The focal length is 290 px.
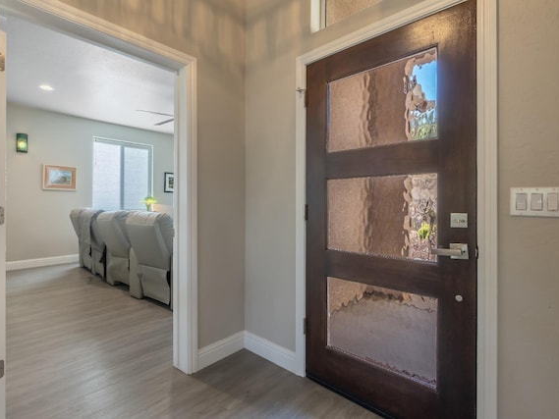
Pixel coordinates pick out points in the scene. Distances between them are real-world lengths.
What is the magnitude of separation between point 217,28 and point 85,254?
4.34 meters

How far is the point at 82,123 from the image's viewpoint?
5.61 meters

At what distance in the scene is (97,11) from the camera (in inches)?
62.0

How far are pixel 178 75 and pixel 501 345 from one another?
238cm

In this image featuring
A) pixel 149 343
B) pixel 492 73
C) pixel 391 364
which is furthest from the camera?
pixel 149 343

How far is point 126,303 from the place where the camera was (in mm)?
3338

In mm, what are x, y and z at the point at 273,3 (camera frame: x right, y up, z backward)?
(-46, 1515, -2163)

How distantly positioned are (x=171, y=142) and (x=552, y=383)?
7545 mm

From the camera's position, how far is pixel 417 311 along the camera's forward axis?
156 centimetres

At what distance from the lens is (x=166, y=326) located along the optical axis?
2776mm

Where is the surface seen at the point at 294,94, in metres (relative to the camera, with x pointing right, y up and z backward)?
(0.10, 0.80, -2.06)

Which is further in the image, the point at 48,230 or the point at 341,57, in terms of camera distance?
the point at 48,230

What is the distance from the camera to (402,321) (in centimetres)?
161

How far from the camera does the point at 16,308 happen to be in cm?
309

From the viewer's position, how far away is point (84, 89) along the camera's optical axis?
4.19 m

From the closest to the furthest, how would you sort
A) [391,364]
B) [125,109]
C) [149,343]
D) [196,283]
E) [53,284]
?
1. [391,364]
2. [196,283]
3. [149,343]
4. [53,284]
5. [125,109]

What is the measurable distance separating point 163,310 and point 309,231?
83.2 inches

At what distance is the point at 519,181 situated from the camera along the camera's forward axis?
1269mm

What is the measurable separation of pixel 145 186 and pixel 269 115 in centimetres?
546

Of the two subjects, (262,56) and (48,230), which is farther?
(48,230)

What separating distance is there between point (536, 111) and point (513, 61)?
24 centimetres

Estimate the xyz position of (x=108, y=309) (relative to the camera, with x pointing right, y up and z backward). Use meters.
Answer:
(-1.85, -1.08, -3.13)
